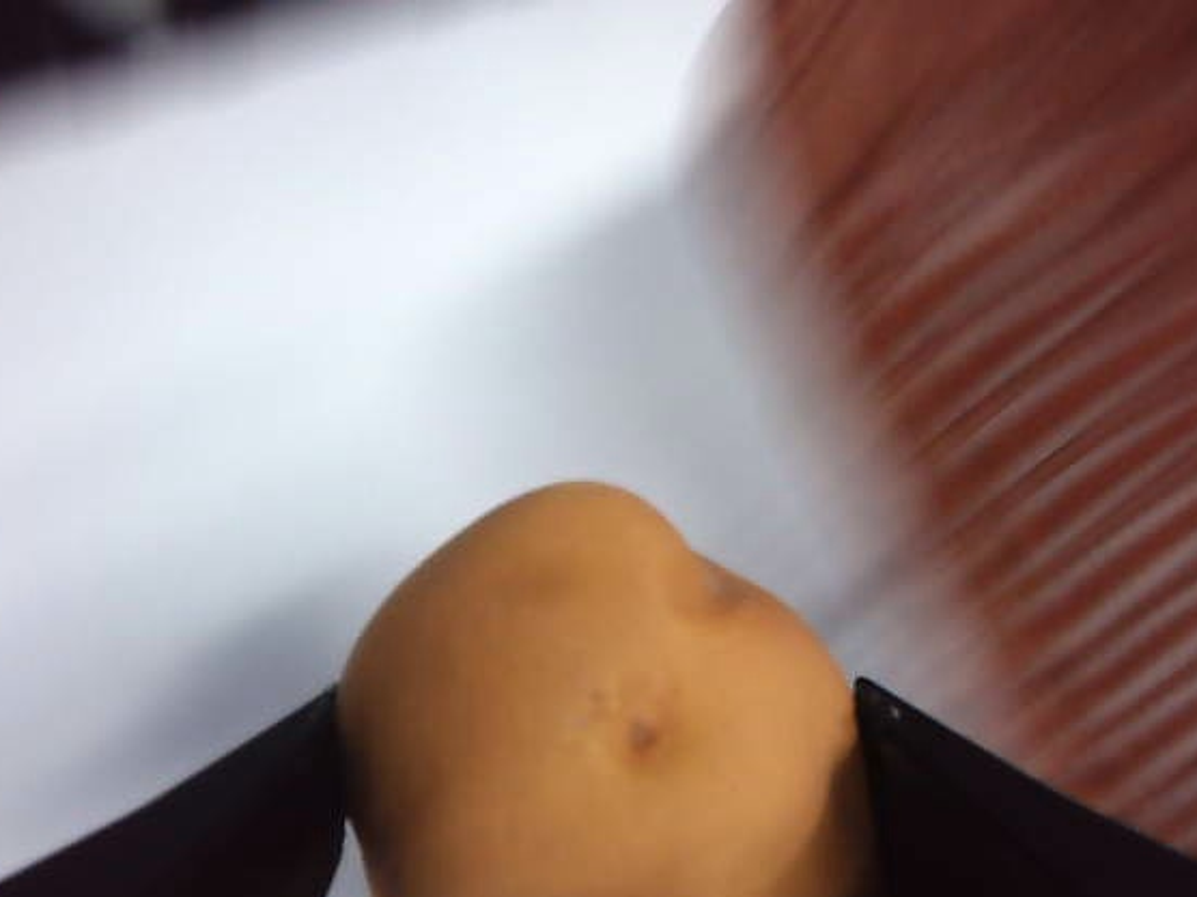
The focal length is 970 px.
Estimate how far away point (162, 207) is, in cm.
37.2
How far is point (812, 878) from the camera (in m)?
0.11
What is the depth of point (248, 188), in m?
0.38
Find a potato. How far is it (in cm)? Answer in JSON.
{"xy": [610, 816], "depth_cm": 10.6}
